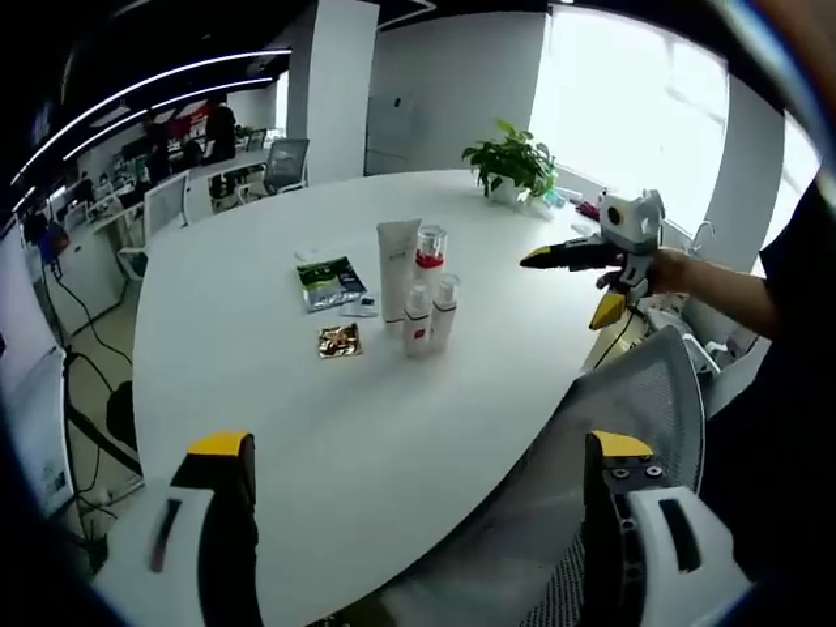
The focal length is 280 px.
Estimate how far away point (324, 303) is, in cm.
47.1
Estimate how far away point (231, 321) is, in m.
0.41
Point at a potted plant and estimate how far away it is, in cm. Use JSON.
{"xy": [515, 163], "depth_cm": 91.7}
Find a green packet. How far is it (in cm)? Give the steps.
Location: (332, 284)
Opposite edges: (303, 289), (357, 276)
Apparent span = sqrt((357 - 303)^2 + (289 - 276)^2) = 56 px
Actual span ≈ 11.0 cm
Depth = focal length * actual span / apparent span = 280 * 11.0 / 56 = 55.0 cm
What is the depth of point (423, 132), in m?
2.76
